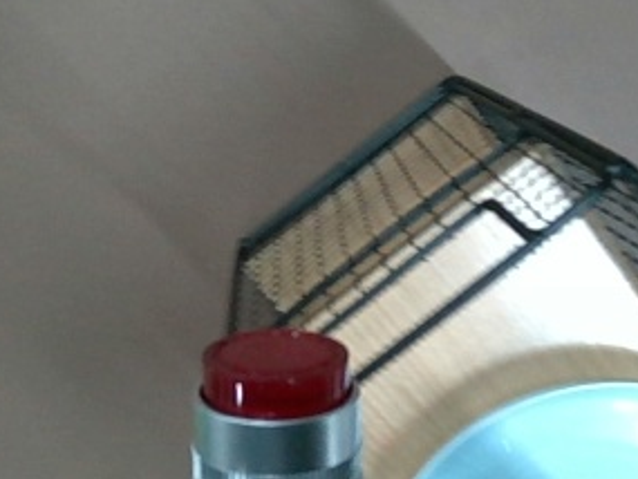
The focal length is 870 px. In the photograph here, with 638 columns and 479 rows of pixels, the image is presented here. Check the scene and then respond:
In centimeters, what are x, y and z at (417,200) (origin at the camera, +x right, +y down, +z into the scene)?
(4.0, -1.6, 35.7)

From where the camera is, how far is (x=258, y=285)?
42.3 cm

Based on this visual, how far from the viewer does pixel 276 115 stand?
1.574 feet

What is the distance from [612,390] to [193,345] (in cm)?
25.3

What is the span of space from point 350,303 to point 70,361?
0.888 ft

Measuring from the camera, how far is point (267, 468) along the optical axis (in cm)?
13.0

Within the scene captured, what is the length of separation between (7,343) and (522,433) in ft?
1.012

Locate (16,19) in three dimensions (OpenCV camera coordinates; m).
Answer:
(-0.158, -0.115, 0.462)

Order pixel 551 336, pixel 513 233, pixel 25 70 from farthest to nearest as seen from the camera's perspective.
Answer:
pixel 25 70
pixel 551 336
pixel 513 233

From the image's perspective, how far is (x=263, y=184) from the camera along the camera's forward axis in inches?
19.27

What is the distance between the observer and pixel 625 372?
1.167 feet

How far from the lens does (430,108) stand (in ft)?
1.548

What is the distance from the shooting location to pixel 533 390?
0.356 metres

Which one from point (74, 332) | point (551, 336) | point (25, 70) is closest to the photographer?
point (551, 336)

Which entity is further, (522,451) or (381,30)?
(381,30)

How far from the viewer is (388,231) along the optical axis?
34.6 cm

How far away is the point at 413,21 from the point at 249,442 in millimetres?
375

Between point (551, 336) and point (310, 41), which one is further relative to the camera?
point (310, 41)

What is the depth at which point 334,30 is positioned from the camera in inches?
18.46

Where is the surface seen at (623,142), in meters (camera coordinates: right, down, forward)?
(0.172, -0.055, 0.490)

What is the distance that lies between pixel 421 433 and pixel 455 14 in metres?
0.231

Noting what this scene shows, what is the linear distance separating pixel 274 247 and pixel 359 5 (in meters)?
0.135

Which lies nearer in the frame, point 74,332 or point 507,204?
point 507,204
